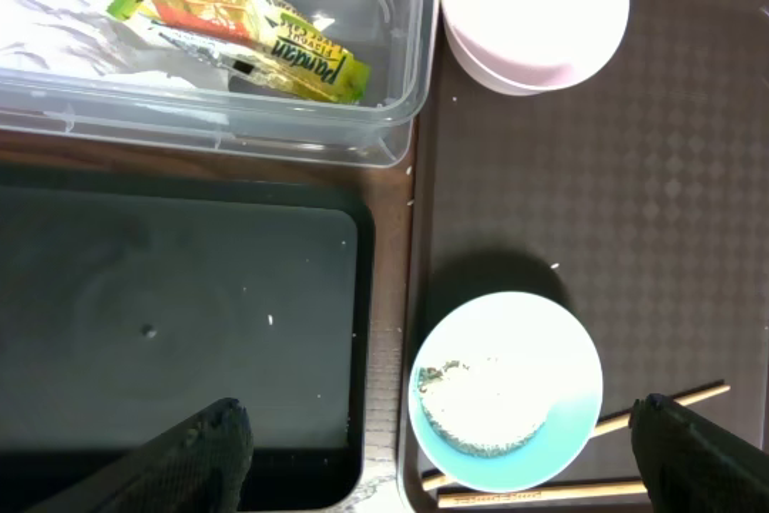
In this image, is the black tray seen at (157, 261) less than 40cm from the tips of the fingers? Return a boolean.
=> True
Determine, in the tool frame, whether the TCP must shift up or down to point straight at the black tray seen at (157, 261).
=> For pointing at the black tray seen at (157, 261), the required vertical shift in the gripper's frame is down.
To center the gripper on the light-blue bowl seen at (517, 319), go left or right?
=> Pretty sure it's right.
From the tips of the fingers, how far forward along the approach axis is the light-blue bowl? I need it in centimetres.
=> 18.7cm forward.
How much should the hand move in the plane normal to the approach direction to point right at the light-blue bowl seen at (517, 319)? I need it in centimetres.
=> It's 5.3cm right and 10.0cm down in the gripper's frame.
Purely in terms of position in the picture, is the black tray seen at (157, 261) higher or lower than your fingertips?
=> The black tray seen at (157, 261) is higher in the picture.
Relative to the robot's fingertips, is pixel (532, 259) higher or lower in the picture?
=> In the picture, pixel (532, 259) appears higher than the robot's fingertips.
